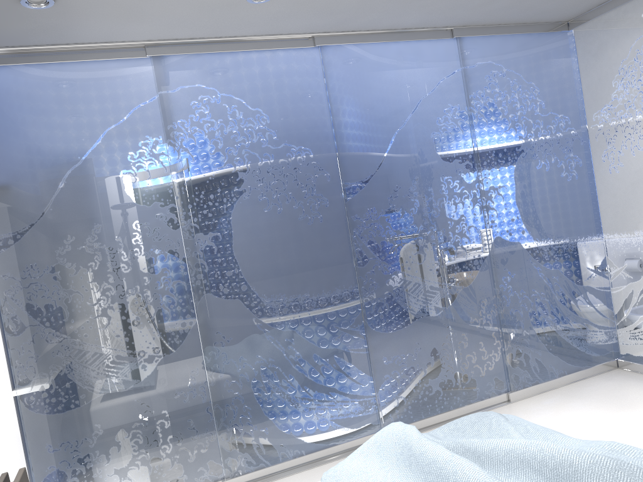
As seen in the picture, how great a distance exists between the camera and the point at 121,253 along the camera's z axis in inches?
128

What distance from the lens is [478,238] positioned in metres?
4.03

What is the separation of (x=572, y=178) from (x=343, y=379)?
2356mm

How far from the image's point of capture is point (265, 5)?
3.02 metres

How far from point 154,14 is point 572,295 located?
352 centimetres

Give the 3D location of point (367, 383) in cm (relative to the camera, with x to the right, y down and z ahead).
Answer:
(31, 96, 374)

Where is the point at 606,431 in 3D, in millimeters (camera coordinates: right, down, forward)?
(1734, 1158, 3384)

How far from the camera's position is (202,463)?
339cm

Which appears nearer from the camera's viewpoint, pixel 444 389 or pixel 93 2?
pixel 93 2

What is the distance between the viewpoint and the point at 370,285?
3.74 meters

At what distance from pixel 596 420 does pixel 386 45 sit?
2821mm

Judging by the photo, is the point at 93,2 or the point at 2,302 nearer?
the point at 93,2

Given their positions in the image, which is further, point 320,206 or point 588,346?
point 588,346

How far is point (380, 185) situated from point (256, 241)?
36.7 inches

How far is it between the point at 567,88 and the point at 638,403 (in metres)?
2.35

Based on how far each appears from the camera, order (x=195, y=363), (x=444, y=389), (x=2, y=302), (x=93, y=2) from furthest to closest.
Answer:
(x=444, y=389) > (x=195, y=363) > (x=2, y=302) > (x=93, y=2)

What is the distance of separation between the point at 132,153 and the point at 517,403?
3146 millimetres

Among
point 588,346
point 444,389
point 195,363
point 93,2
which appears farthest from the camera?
point 588,346

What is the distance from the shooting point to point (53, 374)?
123 inches

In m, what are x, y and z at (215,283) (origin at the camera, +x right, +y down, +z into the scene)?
(-0.65, 0.26, 3.41)

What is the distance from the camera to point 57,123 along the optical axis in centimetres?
315

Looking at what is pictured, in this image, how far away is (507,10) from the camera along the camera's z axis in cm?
379

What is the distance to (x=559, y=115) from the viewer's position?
168 inches
